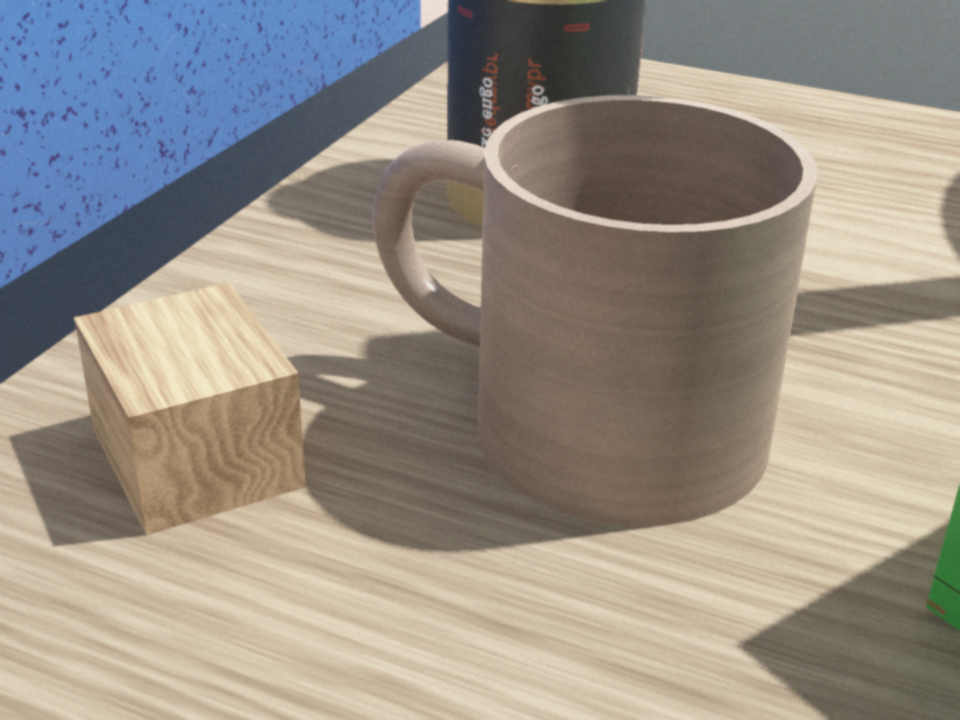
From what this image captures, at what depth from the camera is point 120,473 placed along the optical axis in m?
0.31

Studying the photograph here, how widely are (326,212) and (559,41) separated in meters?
0.10

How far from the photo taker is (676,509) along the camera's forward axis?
0.994 ft

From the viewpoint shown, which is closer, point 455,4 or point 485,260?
point 485,260

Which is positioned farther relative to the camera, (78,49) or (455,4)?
(78,49)

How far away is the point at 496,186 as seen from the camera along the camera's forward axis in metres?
0.28

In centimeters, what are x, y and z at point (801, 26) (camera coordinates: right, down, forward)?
(14.9, -15.4, 61.2)

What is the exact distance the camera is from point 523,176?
0.32 m

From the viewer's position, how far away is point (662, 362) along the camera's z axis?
11.03 inches

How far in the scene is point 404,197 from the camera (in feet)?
1.08

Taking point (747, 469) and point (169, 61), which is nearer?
point (747, 469)

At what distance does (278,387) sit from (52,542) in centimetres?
6.1

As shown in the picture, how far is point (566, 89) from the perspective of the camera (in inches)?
15.72

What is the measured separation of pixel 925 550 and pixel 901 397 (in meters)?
0.06

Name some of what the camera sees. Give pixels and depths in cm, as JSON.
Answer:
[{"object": "mug", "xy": [620, 312], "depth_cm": 27.5}]

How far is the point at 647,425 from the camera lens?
0.948ft

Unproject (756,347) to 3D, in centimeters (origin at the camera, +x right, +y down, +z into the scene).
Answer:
(6.0, -0.3, 28.8)

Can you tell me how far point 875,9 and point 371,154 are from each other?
0.29 meters
